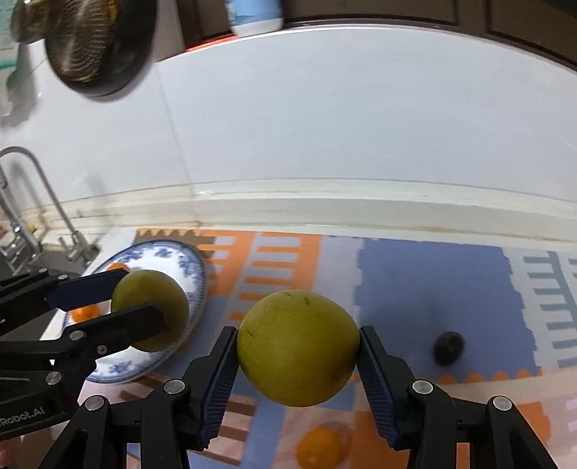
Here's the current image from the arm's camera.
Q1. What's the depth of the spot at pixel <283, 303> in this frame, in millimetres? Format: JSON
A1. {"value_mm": 100}

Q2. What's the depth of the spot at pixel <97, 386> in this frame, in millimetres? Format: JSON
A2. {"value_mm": 216}

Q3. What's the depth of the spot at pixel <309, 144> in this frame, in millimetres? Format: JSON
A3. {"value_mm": 323}

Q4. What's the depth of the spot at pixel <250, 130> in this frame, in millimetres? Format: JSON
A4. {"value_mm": 325}

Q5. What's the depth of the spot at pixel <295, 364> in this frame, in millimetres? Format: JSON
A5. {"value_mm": 85}

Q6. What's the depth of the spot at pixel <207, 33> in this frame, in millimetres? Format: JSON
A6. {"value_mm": 307}

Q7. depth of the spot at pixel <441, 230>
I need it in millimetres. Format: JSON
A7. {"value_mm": 328}

